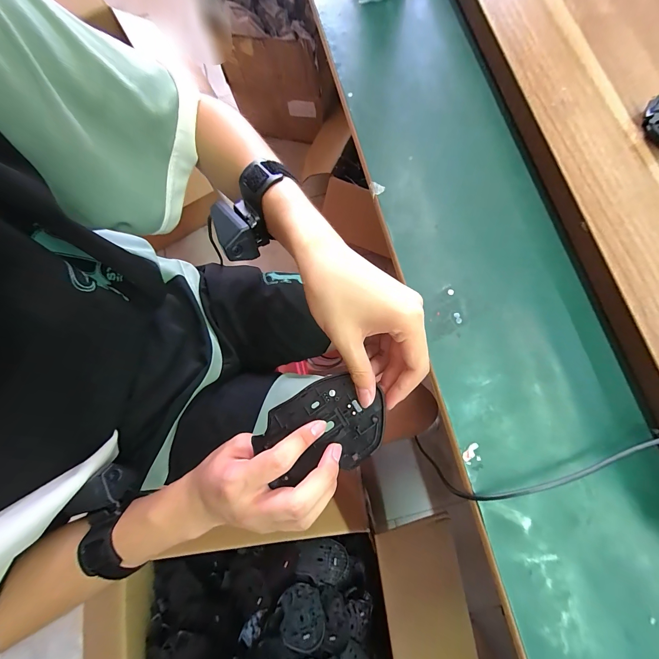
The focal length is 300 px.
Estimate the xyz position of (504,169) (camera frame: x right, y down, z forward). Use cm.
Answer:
(20.2, -18.5, 34.1)

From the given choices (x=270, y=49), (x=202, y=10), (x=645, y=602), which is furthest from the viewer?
(x=202, y=10)

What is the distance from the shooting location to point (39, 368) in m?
0.284

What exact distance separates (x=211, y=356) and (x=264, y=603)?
1.613ft

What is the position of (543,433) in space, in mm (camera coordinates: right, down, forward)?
(206, 100, 284)

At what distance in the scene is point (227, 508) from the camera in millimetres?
229

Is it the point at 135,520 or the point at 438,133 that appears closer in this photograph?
the point at 135,520

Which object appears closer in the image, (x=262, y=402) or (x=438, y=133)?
(x=438, y=133)

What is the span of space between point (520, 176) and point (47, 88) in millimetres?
424

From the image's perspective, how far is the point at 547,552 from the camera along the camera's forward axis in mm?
260

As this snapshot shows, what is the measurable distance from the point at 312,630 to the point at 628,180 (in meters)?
0.784

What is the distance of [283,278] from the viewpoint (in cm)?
50.0

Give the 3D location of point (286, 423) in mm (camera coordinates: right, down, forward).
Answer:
(-37, 81, 256)

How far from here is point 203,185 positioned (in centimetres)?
81.2

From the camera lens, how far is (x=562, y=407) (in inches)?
11.30

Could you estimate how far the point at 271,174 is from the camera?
0.839ft

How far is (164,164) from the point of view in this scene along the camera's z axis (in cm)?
29.7

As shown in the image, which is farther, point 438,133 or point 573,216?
point 438,133

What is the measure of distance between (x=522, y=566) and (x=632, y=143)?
0.432 meters

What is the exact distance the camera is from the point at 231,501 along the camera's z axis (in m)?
0.223

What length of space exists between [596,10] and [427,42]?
0.608ft

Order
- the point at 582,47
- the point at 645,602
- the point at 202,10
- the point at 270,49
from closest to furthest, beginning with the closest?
the point at 645,602, the point at 582,47, the point at 270,49, the point at 202,10

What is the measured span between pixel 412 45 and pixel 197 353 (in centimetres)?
51.5
